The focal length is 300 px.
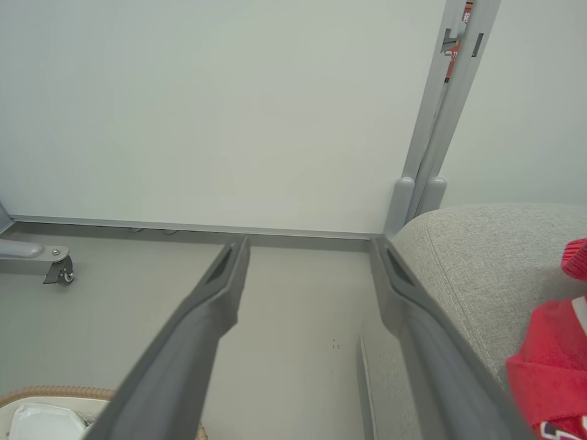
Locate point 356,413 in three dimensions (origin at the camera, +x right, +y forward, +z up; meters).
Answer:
(0.103, 0.480, -0.313)

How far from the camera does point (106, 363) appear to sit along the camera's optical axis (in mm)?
536

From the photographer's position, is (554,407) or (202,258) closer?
(554,407)

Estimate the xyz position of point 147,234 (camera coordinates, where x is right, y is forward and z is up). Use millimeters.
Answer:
(-390, 808, -40)

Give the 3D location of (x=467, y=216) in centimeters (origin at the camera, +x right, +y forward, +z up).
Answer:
(20.2, 34.2, 0.4)

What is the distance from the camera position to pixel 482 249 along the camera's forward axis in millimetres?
294

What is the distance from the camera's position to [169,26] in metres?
0.472

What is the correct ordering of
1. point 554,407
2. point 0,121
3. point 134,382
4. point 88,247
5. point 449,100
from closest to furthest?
point 134,382
point 554,407
point 449,100
point 0,121
point 88,247

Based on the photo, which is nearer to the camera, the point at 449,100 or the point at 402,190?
the point at 449,100

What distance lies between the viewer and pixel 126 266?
718 mm

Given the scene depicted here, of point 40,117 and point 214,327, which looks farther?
point 40,117

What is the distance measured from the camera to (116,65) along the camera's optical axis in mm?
511

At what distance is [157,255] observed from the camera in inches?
29.49

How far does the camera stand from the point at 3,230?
0.723m

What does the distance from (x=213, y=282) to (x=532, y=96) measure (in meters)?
0.653

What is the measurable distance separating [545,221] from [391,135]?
31.2 centimetres

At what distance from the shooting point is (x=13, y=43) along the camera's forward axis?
493 mm

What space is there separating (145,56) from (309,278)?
541 mm

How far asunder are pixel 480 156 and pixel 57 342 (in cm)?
89.4

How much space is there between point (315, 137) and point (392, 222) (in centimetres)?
26.3

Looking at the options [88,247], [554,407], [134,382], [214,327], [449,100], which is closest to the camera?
[134,382]

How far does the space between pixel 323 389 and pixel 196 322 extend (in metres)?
0.514

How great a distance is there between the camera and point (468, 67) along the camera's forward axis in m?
0.486
